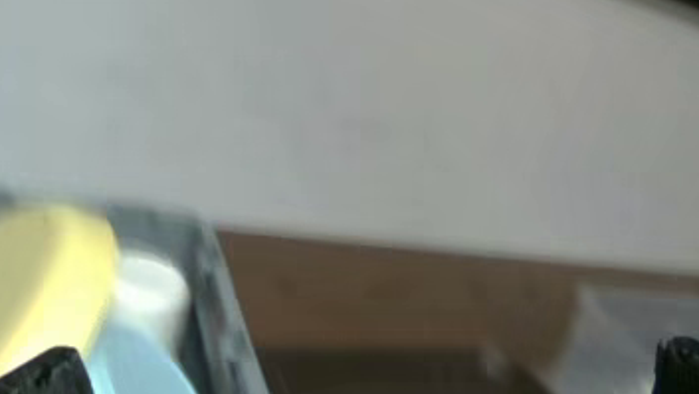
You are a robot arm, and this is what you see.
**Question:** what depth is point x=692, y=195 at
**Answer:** 963 mm

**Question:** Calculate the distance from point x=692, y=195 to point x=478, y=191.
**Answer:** 394 mm

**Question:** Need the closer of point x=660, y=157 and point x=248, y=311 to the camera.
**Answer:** point x=248, y=311

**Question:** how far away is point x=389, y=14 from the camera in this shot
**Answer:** 652 mm

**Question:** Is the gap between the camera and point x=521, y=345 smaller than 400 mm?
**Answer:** no

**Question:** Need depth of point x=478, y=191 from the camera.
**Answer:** 803 mm

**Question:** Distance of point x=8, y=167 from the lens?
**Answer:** 584 mm

